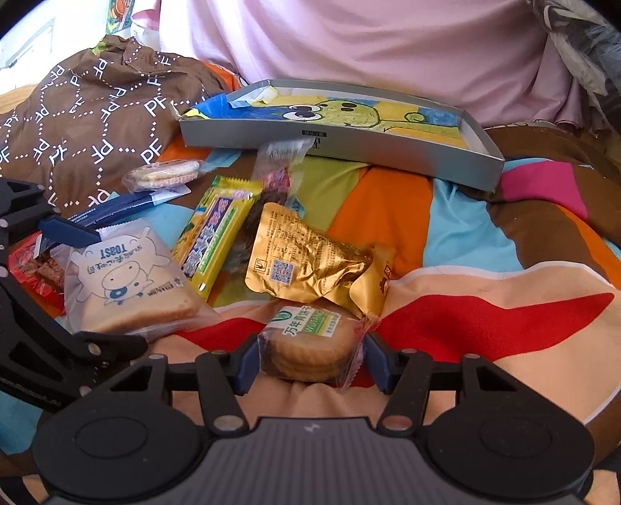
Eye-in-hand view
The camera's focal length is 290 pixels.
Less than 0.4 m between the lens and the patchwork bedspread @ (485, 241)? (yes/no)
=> yes
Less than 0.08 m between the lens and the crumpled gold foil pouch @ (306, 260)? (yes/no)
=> no
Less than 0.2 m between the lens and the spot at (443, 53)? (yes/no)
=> no
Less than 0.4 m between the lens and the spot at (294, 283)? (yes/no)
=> yes
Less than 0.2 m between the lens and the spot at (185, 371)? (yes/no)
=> yes
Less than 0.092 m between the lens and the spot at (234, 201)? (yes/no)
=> no
